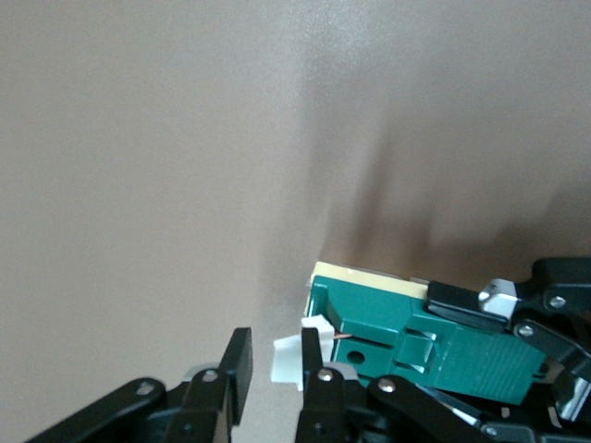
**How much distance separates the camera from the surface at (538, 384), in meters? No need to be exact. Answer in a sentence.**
Measured from the camera, the surface at (538, 384) is 0.19 m away.

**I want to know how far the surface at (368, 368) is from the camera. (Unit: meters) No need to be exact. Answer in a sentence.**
Relative to the camera, the surface at (368, 368) sits at a depth of 0.17 m.

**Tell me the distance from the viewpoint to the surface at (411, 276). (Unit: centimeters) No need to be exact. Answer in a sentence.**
The surface at (411, 276) lies at roughly 20 cm from the camera.

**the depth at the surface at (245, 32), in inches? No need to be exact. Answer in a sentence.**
The surface at (245, 32) appears at a camera distance of 7 in.

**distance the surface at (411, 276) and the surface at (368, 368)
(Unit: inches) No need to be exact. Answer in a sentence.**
distance from the surface at (411, 276) to the surface at (368, 368) is roughly 2 in

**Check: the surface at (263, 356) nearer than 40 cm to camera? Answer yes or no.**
Yes

